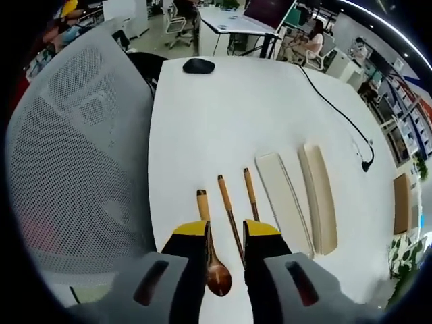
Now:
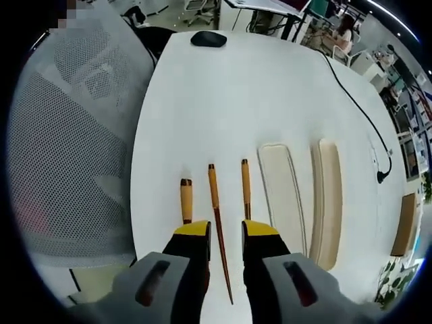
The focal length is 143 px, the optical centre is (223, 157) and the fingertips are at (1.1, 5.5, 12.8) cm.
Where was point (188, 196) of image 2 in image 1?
[204, 204]
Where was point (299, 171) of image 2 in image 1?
[290, 172]
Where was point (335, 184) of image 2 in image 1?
[323, 178]
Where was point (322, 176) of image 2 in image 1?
[311, 173]
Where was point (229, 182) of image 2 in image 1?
[236, 188]
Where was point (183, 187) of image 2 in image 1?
[199, 197]
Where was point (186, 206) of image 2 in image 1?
[204, 212]
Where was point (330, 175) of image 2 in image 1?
[317, 172]
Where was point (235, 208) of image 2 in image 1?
[244, 209]
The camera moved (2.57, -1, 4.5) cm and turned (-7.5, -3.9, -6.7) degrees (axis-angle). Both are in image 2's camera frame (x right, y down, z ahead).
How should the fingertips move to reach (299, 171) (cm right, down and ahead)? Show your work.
Match in image 1: (290, 172)
Lens distortion: small
With the camera's turn undone = (290, 172) rotated by (7.5, 3.9, 6.7) degrees = (300, 162)
Disparity in y = 162 - 171 = -9 px, too small to triangulate
Depth by eye: about 20.9 cm
Right of the camera: about 12.4 cm
Down from the camera: about 2.3 cm
From the fingertips = (right, down, depth) - fingertips = (12.4, 2.3, 20.9) - (1.1, 5.5, 12.8) = (11.3, -3.2, 8.1) cm
Is that point where the fingertips would close? no
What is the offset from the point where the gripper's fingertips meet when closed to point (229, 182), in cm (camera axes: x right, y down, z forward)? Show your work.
Match in image 1: (236, 188)
Lens distortion: small
With the camera's turn undone = (236, 188) rotated by (7.5, 3.9, 6.7) degrees = (243, 171)
Disparity in x = 243 - 229 = 14 px
Pixels from centre = 243 - 223 = 20 px
Depth = (focal length * move right - pixels from centre * move ahead) / disparity = (143 * 2.57 - 20 * 4.5) / 14 = (367.51 - 90) / 14 = 277.51 / 14 = 19.8 cm
Right of the camera = (x - centre x) * depth / focal length = (229 - 223) * 19.8 / 143 = 0.8 cm
Down from the camera = (y - centre y) * depth / focal length = (182 - 157) * 19.8 / 143 = 3.5 cm
From the fingertips = (right, down, depth) - fingertips = (0.8, 3.5, 19.8) - (1.1, 5.5, 12.8) = (-0.3, -2.0, 7.0) cm
Is that point where the fingertips would close? no
